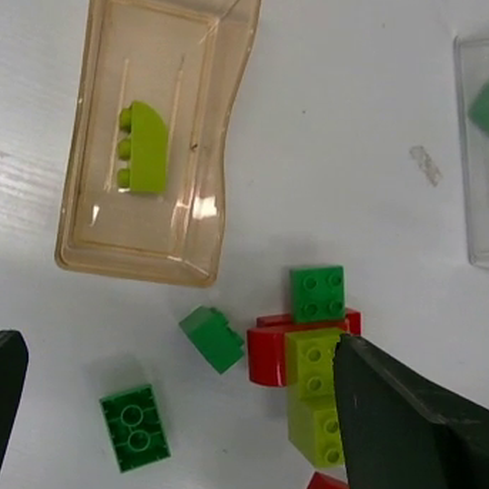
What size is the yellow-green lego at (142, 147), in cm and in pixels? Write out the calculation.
Real size ≈ 4.6 cm
Opposite edges: (142, 191), (144, 103)
Size in pixels = √((144 − 142)² + (191 − 103)²) = 88 px
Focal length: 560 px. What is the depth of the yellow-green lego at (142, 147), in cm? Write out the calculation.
Depth = focal length × real size ÷ size in pixels = 560 × 4.6 ÷ 88 = 29.3 cm
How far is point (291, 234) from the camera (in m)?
0.358
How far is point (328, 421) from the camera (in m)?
0.280
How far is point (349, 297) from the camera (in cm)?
37.2
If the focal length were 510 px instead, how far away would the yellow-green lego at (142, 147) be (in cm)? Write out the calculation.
Depth = focal length × real size ÷ size in pixels = 510 × 4.6 ÷ 88 = 26.7 cm
